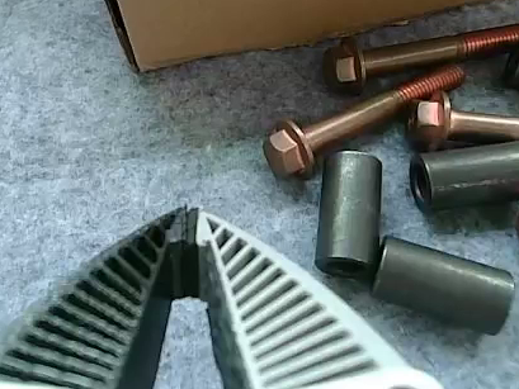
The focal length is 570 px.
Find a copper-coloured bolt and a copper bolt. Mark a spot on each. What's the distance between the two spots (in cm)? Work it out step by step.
Copper-coloured bolt: at (349, 65), depth ≈ 18.1 cm
Copper bolt: at (289, 150), depth ≈ 16.7 cm
Offset across the image ≈ 3.3 cm
Depth offset = 18.1 - 16.7 = 1.4 cm
Total distance = √(offset across the image² + depth offset²) = √(3.3² + 1.4²) = 3.6 cm
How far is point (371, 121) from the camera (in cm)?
17.8
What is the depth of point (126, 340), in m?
0.088
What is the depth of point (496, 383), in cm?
14.5
